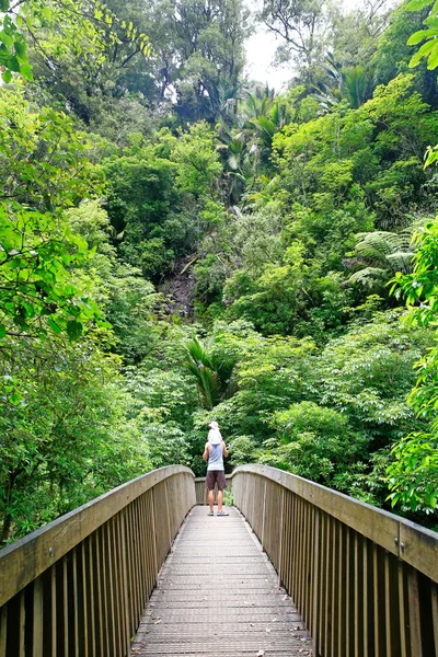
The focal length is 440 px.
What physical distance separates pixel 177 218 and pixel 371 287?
13.8 metres

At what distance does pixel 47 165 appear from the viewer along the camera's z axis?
2.79 m

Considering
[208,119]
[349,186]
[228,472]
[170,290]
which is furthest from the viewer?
[208,119]

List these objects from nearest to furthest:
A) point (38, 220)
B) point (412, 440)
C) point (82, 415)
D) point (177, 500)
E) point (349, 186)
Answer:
point (38, 220), point (412, 440), point (82, 415), point (177, 500), point (349, 186)

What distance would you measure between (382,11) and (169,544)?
3284 centimetres

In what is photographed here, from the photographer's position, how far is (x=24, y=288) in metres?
2.03

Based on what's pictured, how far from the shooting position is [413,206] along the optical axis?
18.0 meters

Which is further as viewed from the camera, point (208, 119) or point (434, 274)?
point (208, 119)

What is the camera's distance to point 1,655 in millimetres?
1001

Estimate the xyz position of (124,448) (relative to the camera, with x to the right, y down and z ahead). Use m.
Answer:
(-1.40, 1.77, 6.58)

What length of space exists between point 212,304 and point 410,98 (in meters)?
12.4

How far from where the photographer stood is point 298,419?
33.8ft

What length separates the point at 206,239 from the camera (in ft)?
79.5

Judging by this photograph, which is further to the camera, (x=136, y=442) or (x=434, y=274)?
(x=136, y=442)

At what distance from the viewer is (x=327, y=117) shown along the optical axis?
65.1ft

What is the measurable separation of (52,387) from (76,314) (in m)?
2.32

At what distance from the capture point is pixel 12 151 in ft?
9.68

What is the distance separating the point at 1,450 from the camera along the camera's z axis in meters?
3.75

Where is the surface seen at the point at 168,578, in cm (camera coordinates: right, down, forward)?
(-47, 230, 409)

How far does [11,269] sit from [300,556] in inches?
102

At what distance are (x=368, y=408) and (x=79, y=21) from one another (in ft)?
28.9

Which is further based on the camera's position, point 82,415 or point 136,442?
point 136,442

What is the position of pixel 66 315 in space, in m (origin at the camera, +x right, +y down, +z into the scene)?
(-0.82, -0.07, 2.37)
